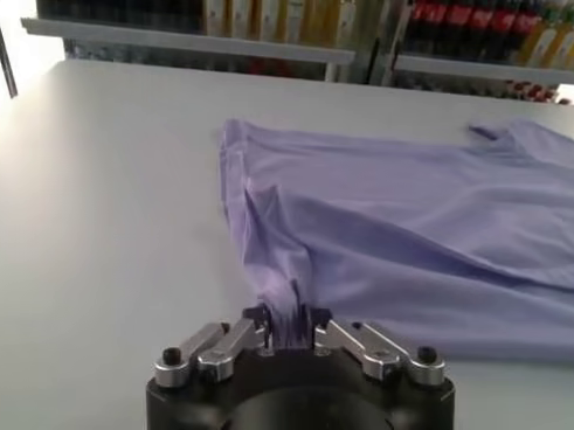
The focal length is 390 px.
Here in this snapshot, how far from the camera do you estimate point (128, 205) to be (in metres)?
0.312

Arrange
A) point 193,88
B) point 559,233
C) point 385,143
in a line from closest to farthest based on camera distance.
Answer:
1. point 559,233
2. point 385,143
3. point 193,88

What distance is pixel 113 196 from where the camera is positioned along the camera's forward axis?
0.318 meters

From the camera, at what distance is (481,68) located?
1.203 metres

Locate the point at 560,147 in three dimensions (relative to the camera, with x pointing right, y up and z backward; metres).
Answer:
(0.367, 0.090, -0.540)

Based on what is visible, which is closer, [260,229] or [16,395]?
[16,395]

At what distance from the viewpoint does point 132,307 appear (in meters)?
0.233

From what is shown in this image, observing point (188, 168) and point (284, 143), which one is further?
point (284, 143)

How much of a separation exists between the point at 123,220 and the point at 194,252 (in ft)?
0.219

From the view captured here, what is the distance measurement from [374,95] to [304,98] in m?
0.128

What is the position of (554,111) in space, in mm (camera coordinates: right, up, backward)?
(456, 176, -686)

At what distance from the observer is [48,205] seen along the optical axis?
11.66 inches

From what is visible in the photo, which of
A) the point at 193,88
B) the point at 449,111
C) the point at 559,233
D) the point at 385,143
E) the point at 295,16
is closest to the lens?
the point at 559,233

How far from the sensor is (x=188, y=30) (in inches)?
40.83

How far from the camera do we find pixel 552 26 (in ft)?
3.884

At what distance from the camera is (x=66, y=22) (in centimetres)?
96.2

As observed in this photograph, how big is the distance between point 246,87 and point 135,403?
1.547 ft

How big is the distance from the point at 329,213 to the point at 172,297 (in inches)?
5.42

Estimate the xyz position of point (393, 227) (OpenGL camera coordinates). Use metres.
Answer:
(0.082, -0.010, -0.306)

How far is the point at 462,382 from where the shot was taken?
9.00 inches

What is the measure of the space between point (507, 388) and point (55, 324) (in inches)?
10.54

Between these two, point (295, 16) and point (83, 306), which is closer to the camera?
point (83, 306)

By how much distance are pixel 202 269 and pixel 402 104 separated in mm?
460
